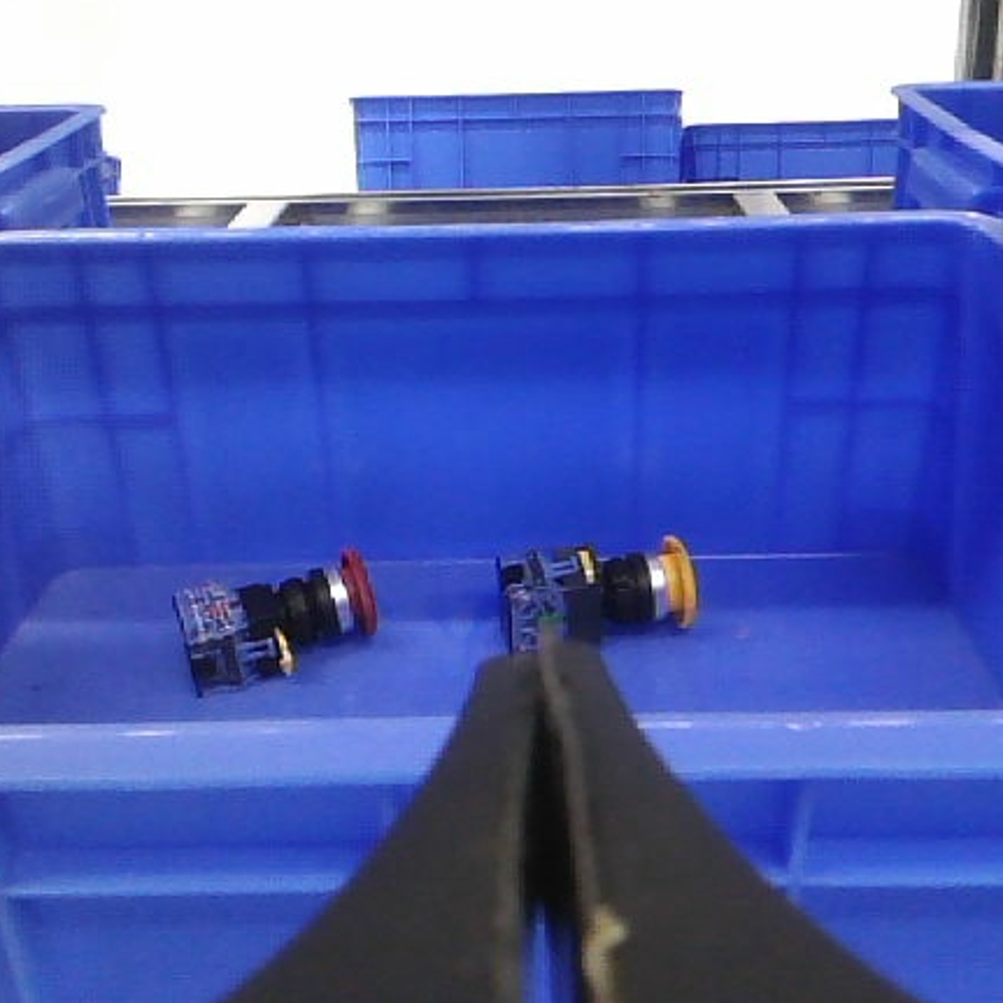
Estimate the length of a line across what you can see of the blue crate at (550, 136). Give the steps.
Physical size: about 42.6 cm
Opposite edges: (357, 144), (681, 136)
Apparent size = sqrt((681 - 357)^2 + (144 - 136)^2) = 324 px
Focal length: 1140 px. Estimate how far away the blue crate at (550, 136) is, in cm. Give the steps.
Distance from the camera = focal length * physical size / apparent size = 1140 * 42.6 / 324 = 149.9 cm
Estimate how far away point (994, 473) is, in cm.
44.8
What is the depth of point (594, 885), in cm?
7.4
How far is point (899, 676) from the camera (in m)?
0.45
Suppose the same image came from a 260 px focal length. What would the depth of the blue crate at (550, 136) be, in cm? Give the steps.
Distance from the camera = focal length * physical size / apparent size = 260 * 42.6 / 324 = 34.2 cm
